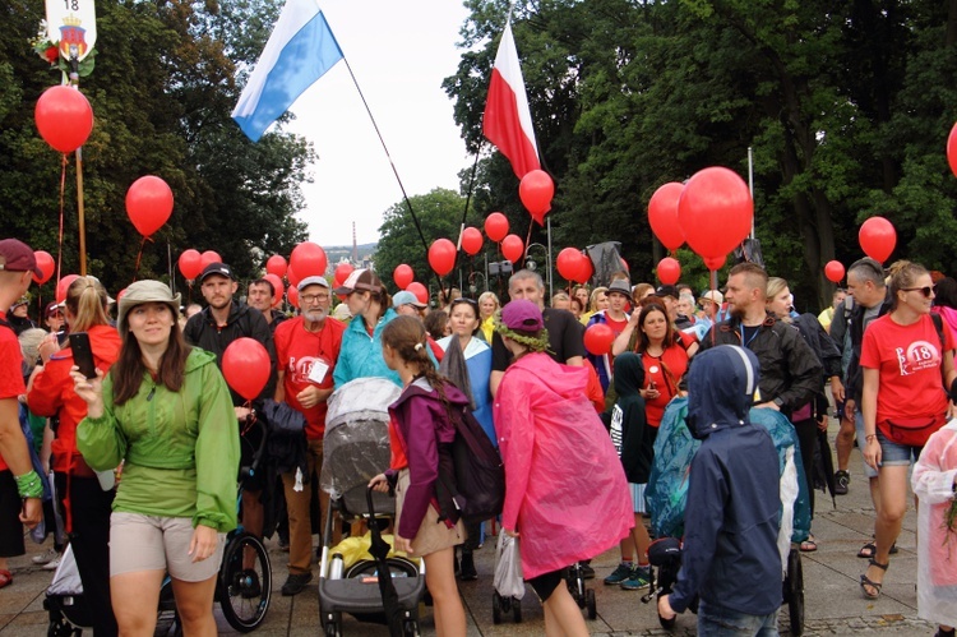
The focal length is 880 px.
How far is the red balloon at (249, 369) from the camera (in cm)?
520.7
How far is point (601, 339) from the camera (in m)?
7.695
